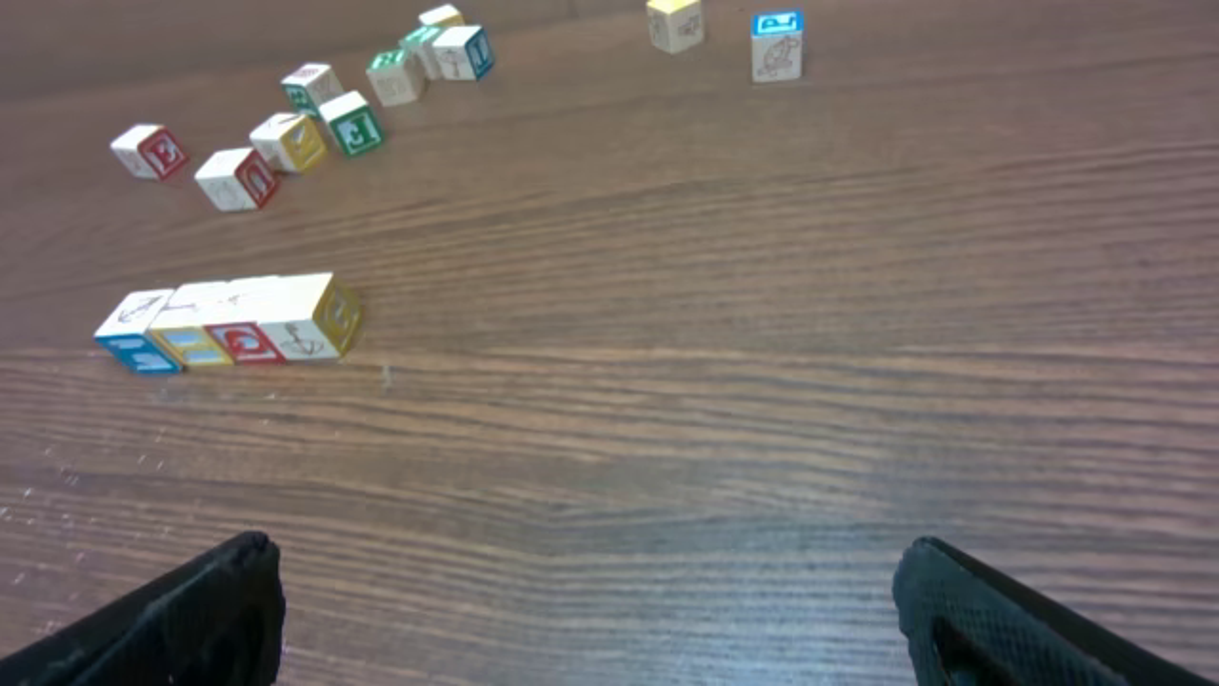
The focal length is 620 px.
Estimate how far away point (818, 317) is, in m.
0.255
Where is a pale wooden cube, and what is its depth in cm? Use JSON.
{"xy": [776, 35], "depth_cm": 36.7}
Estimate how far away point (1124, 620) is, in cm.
16.4
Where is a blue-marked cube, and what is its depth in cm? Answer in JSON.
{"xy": [120, 336], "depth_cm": 29.7}
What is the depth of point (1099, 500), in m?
0.185
